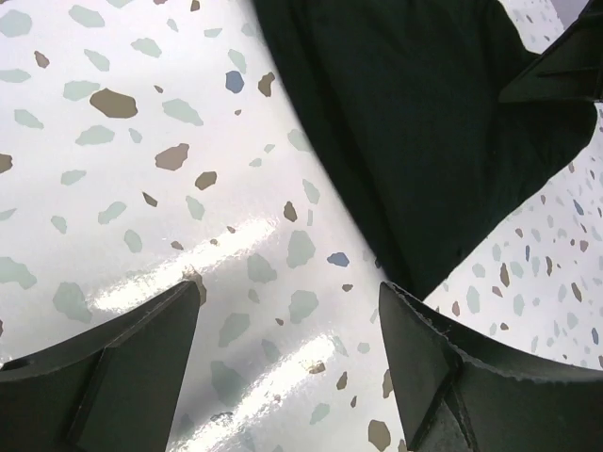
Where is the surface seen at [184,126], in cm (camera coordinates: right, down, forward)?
(-6.8, -5.6, 20.0)

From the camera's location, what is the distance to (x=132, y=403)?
90 mm

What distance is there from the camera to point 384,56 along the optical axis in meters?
0.276

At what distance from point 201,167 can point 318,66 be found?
0.112 m

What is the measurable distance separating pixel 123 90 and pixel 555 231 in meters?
0.396

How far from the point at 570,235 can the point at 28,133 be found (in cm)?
45.8

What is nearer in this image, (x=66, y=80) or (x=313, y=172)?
(x=66, y=80)

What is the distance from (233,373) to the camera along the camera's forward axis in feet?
0.597

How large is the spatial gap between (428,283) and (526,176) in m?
0.168

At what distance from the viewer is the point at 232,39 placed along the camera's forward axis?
0.754 ft

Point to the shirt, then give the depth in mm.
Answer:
[424, 122], 281 mm

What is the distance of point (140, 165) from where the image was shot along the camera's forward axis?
0.605 feet

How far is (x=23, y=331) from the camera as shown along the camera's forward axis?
0.146 meters

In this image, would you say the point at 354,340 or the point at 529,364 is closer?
the point at 529,364

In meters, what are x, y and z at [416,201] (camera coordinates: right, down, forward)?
(0.077, -0.019, 0.259)

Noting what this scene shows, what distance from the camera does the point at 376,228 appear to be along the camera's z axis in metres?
0.244

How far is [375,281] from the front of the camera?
240 millimetres
